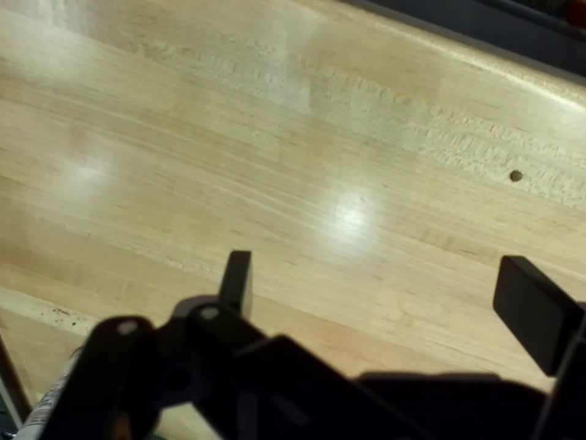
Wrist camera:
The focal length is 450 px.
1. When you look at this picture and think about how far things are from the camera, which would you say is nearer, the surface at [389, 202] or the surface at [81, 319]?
Pretty sure it's the surface at [389, 202].
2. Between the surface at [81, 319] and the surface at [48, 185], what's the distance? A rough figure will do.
It comes to 12 cm.
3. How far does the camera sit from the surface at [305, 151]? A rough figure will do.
Looks like 24 cm.
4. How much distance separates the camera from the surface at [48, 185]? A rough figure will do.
Somewhere near 28 cm.
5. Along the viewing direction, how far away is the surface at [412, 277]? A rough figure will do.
Roughly 27 cm.
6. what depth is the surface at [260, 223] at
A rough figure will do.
Close to 27 cm.
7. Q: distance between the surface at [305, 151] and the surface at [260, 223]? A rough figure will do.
Close to 6 cm.
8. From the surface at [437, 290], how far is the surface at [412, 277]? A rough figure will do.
Somewhere around 2 cm.
